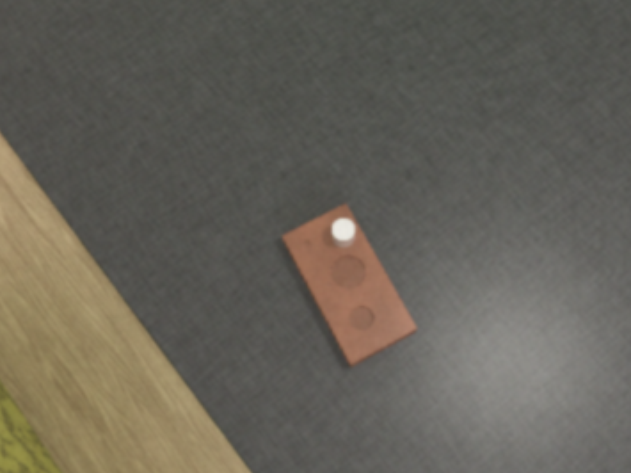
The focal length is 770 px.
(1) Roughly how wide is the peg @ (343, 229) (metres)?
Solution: 0.022 metres.
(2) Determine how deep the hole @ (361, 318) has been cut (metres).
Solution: 0.004 metres.
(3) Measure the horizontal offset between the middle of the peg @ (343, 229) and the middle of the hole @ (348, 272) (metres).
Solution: 0.037 metres.
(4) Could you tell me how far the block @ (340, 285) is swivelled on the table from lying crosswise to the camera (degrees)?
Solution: 62°.
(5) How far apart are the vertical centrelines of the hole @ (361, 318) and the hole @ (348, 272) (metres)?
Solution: 0.047 metres.
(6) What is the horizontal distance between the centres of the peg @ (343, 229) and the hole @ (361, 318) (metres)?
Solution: 0.084 metres.
